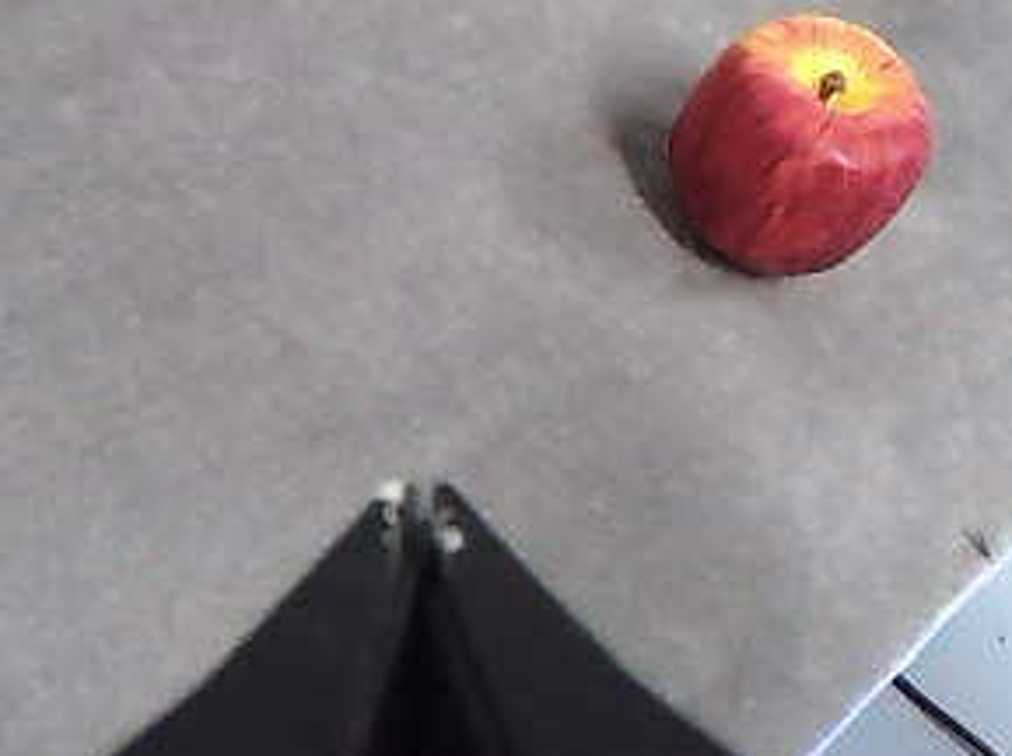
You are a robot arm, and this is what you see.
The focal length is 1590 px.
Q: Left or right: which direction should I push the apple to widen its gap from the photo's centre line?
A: right
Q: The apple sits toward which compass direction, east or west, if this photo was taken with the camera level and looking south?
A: west
